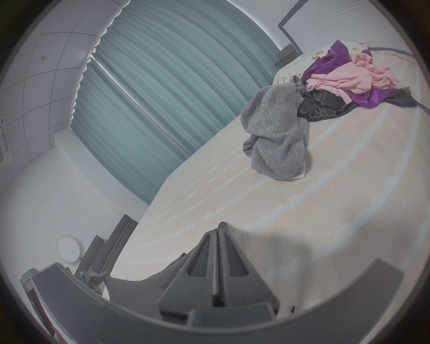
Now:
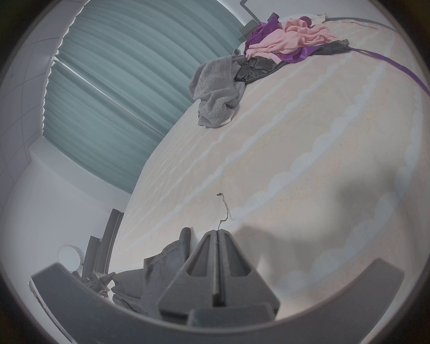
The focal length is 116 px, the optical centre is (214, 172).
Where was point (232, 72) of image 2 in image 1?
[295, 105]
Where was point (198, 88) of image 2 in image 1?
[261, 122]
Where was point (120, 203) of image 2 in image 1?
[133, 210]
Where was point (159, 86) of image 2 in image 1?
[192, 104]
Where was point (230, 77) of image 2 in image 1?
[295, 111]
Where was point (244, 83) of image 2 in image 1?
[307, 120]
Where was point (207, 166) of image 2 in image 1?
[275, 247]
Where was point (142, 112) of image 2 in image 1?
[172, 127]
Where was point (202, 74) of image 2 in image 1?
[265, 103]
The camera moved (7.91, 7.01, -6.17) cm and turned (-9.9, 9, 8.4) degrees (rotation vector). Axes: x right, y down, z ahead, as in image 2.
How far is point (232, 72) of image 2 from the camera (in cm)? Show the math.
Match in image 1: (295, 105)
Lens distortion: too large to triangulate
Depth ≈ 26.9 cm
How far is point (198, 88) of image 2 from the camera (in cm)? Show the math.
Match in image 1: (261, 122)
Lens distortion: too large to triangulate
Depth ≈ 24.7 cm
